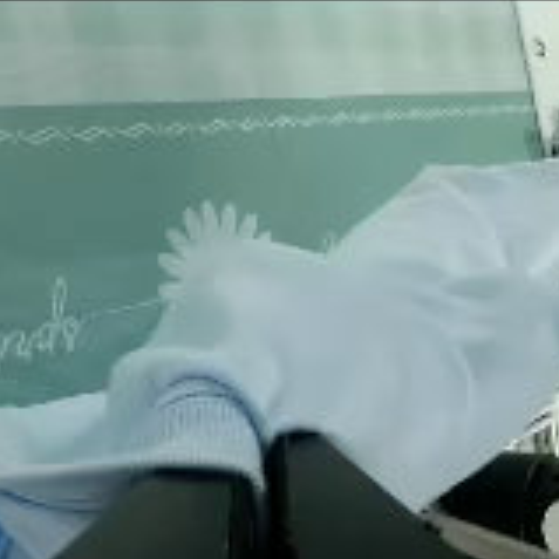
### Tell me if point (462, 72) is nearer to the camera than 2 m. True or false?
True.

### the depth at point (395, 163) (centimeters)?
74.9

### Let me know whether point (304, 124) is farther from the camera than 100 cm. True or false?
False.

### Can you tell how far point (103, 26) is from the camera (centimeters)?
55.5

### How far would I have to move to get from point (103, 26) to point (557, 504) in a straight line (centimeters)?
47.9

